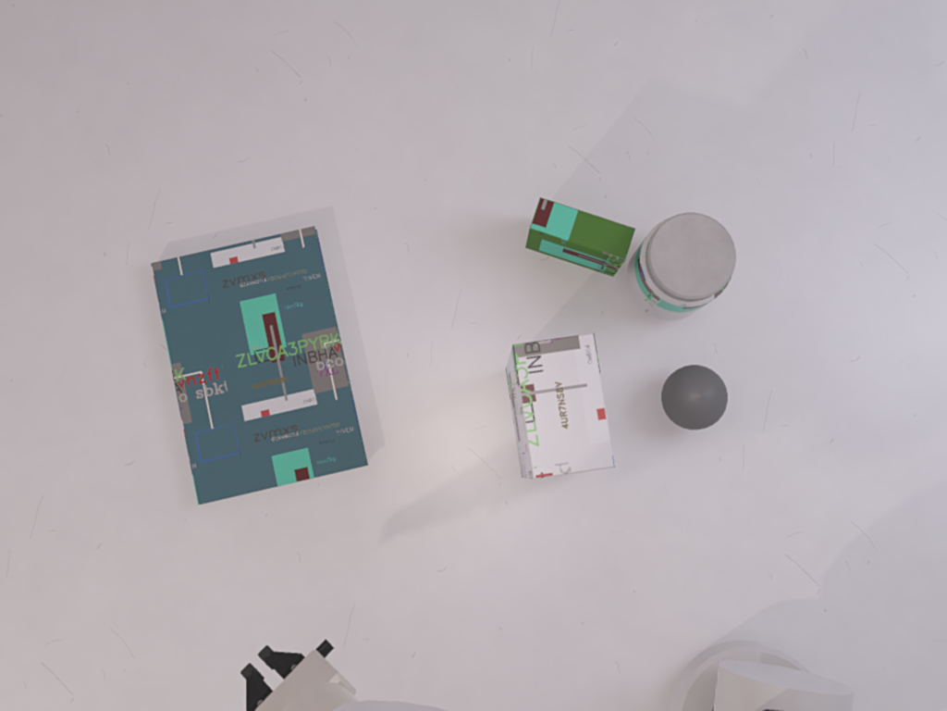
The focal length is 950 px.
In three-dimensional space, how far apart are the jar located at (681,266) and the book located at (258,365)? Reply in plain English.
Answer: ~377 millimeters
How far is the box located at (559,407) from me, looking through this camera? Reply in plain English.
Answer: 687 millimeters.
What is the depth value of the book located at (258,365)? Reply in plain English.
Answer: Estimated at 849 millimeters.
